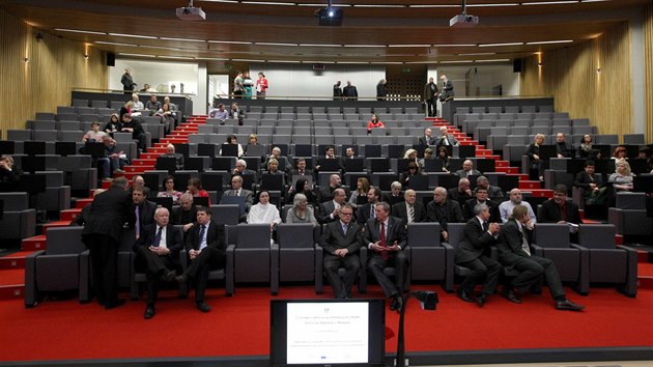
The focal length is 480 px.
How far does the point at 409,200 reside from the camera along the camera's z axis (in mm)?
5297

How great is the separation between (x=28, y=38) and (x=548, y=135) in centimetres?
1101

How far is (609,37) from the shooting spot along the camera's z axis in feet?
33.9

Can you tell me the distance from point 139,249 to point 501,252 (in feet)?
10.9

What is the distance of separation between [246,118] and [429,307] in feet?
33.7

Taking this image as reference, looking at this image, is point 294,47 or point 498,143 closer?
point 498,143

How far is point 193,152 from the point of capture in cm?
867

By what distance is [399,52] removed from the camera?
13.3 m

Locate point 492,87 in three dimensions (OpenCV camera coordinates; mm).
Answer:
(5836, -3363, 16953)

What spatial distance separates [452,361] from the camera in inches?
101

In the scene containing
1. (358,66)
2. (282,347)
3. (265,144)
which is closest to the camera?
(282,347)

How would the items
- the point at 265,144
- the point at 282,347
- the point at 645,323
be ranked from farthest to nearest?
1. the point at 265,144
2. the point at 645,323
3. the point at 282,347

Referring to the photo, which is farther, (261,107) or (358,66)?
(358,66)

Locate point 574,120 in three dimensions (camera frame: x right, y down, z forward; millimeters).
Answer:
(5454, -1378, 10617)

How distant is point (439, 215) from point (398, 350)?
3.41m

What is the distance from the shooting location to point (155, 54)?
46.3ft

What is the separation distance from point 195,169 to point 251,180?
1.26m

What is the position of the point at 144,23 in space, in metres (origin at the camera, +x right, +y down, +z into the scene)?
(-3.83, -3.37, 10.17)

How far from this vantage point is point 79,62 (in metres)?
12.6

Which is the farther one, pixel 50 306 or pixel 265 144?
pixel 265 144

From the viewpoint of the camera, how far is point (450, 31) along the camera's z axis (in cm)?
1077

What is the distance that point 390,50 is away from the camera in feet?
43.0

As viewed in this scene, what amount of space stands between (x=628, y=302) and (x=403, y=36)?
8322 mm
